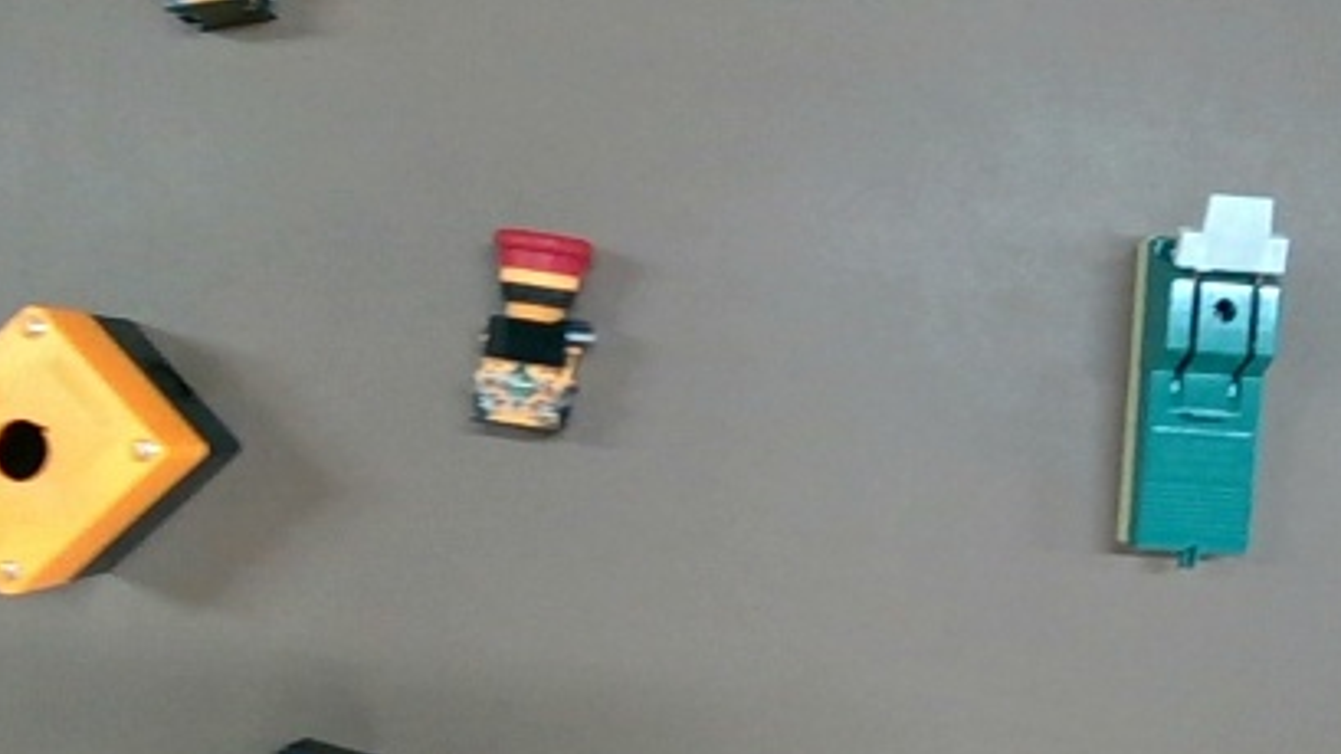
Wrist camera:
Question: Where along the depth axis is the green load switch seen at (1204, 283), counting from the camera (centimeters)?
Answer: about 45.9 cm

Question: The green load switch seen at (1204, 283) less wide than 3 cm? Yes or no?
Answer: no

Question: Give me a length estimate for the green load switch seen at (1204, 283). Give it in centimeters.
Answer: about 13.9 cm

